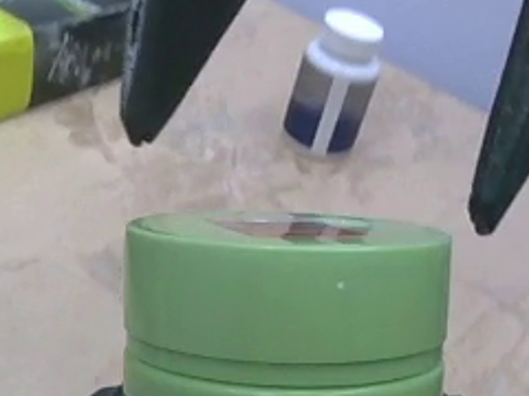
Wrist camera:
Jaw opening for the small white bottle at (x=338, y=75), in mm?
The small white bottle at (x=338, y=75) is roughly 48 millimetres across.
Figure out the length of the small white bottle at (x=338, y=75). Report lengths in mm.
Based on the photo, the length of the small white bottle at (x=338, y=75) is estimated at 92 millimetres.
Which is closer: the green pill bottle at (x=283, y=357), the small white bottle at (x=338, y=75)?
Between the green pill bottle at (x=283, y=357) and the small white bottle at (x=338, y=75), the one more in the foreground is the green pill bottle.
